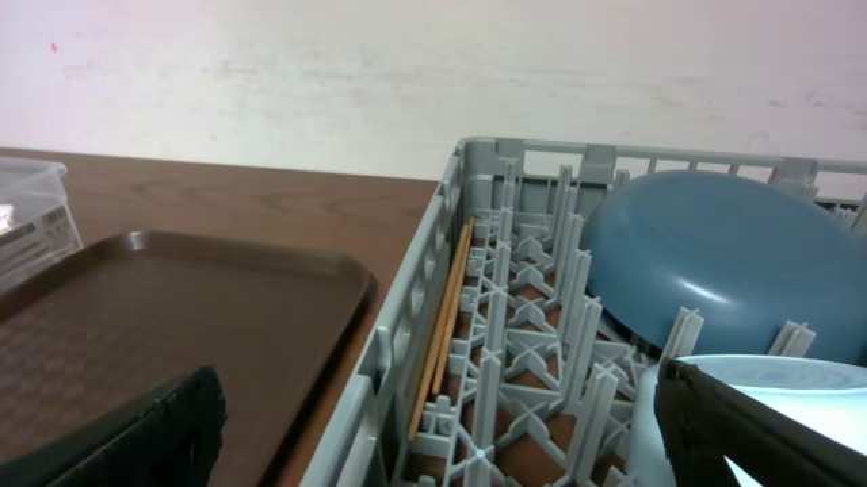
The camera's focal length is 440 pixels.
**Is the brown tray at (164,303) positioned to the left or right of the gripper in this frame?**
left

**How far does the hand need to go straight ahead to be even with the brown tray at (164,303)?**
254 millimetres

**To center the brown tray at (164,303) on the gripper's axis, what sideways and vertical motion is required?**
235 millimetres left, 138 millimetres down

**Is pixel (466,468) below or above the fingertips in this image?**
below

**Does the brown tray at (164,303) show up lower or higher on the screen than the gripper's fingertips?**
higher

